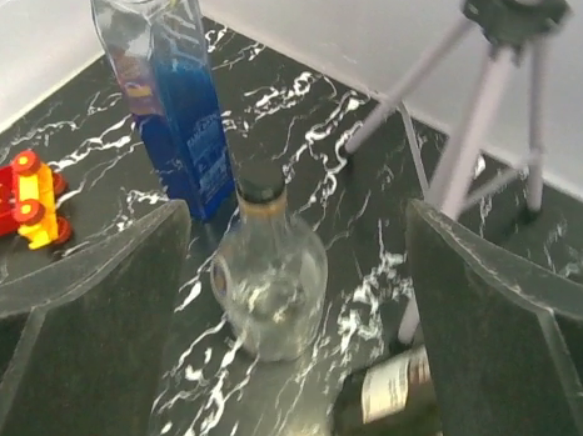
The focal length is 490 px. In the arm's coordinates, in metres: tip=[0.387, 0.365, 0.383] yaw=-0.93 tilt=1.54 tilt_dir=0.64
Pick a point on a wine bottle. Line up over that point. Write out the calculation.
Wine bottle: at (384, 405)
Going straight down, the gripper lands at: (308, 425)
Error right in the image ≈ 0.057 m
Error up in the image ≈ -0.001 m
Image right, in the arm's axes = (cos(yaw), sin(yaw)) = (cos(-0.93), sin(-0.93)) = (0.598, -0.802)
Image up, in the arm's axes = (-sin(yaw), cos(yaw)) = (0.802, 0.598)
Move = error right × image right + error up × image up = 0.057 × (0.598, -0.802) + (-0.001) × (0.802, 0.598) = (0.033, -0.046) m
Goal = tip + move = (0.387, 0.365) + (0.033, -0.046) = (0.420, 0.319) m
Length of the move = √(0.033² + (-0.046)²) = 0.057 m
Lined up to begin with (within 0.02 m)? 0.057 ≥ 0.02, so no
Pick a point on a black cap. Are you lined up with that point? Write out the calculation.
Black cap: at (259, 180)
Going straight down, the gripper lands at: (308, 425)
Error right in the image ≈ -0.024 m
Error up in the image ≈ 0.083 m
Image right, in the arm's axes = (cos(yaw), sin(yaw)) = (cos(-0.93), sin(-0.93)) = (0.598, -0.802)
Image up, in the arm's axes = (-sin(yaw), cos(yaw)) = (0.802, 0.598)
Move = error right × image right + error up × image up = -0.024 × (0.598, -0.802) + 0.083 × (0.802, 0.598) = (0.052, 0.069) m
Goal = tip + move = (0.387, 0.365) + (0.052, 0.069) = (0.439, 0.434) m
Length of the move = √(0.052² + 0.069²) = 0.086 m
Lined up (within 0.02 m)? 0.086 ≥ 0.02, so no
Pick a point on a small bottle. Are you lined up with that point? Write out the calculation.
Small bottle: at (145, 13)
Going straight down, the gripper lands at: (308, 425)
Error right in the image ≈ -0.107 m
Error up in the image ≈ 0.205 m
Image right, in the arm's axes = (cos(yaw), sin(yaw)) = (cos(-0.93), sin(-0.93)) = (0.598, -0.802)
Image up, in the arm's axes = (-sin(yaw), cos(yaw)) = (0.802, 0.598)
Move = error right × image right + error up × image up = -0.107 × (0.598, -0.802) + 0.205 × (0.802, 0.598) = (0.100, 0.208) m
Goal = tip + move = (0.387, 0.365) + (0.100, 0.208) = (0.487, 0.573) m
Length of the move = √(0.100² + 0.208²) = 0.231 m
Lined up (within 0.02 m)? 0.231 ≥ 0.02, so no
